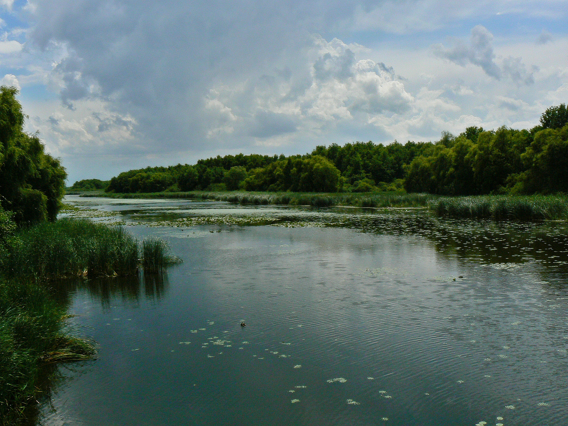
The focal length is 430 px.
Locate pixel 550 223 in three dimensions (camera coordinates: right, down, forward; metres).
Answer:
(14.02, 0.57, 22.69)

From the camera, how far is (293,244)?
17891mm

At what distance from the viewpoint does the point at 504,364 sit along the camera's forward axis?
5.88 m

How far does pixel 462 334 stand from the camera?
7043 millimetres

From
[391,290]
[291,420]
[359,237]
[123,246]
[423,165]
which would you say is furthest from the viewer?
[423,165]

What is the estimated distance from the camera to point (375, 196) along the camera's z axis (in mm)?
45844

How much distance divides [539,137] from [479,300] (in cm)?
3276

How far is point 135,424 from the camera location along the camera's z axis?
4676 mm

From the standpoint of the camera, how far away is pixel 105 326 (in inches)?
309

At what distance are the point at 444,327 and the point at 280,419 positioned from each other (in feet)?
12.9

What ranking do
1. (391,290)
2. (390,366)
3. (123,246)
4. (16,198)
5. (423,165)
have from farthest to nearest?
(423,165) > (16,198) > (123,246) > (391,290) > (390,366)

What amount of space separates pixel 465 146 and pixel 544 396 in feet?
160

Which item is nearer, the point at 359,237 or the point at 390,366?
the point at 390,366

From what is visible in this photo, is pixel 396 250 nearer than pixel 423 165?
Yes

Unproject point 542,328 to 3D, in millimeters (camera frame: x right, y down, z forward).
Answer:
(4328, 1931, 7215)

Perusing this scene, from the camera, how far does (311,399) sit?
508cm

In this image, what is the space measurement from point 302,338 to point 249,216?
2699cm

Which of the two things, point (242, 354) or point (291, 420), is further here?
point (242, 354)

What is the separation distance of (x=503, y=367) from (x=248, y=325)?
4048 millimetres

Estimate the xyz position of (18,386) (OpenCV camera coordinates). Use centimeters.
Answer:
(-300, 195, 487)

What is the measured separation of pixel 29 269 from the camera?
10531 millimetres

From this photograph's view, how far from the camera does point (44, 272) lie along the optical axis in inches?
442

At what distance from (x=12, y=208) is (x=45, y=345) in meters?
11.3
